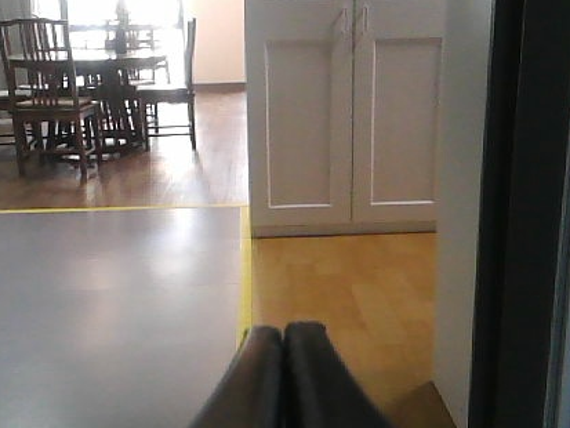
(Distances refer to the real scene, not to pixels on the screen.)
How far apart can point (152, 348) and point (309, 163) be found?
4.522 ft

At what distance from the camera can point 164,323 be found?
8.049 feet

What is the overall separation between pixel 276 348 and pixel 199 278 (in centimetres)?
277.7

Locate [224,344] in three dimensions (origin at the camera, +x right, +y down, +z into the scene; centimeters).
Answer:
(-20.2, 43.4, 228.2)

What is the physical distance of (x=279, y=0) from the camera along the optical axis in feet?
10.088

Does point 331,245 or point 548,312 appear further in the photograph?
point 331,245

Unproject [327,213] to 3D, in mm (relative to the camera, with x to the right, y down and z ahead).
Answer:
(212, -3, 3379)

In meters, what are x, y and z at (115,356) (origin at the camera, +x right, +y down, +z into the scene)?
(-0.550, 0.463, 2.224)

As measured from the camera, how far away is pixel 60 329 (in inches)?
96.41

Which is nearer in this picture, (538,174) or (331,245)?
(538,174)

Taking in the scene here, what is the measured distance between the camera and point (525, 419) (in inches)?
19.34

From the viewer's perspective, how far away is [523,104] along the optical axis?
1.457 ft

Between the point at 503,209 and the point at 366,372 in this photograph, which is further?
the point at 366,372

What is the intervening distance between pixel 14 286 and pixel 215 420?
298.8 centimetres

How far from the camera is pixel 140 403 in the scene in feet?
6.423

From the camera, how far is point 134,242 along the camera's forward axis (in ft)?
10.888

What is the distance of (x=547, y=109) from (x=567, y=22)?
2.12 inches

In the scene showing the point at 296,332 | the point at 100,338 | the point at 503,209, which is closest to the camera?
the point at 296,332

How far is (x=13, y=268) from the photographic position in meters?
3.046

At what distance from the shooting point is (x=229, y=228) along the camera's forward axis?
11.288 feet

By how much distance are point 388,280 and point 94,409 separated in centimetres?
132.4

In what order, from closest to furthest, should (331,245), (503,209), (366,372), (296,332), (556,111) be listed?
(296,332) → (556,111) → (503,209) → (366,372) → (331,245)

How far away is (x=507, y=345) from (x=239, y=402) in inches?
17.21
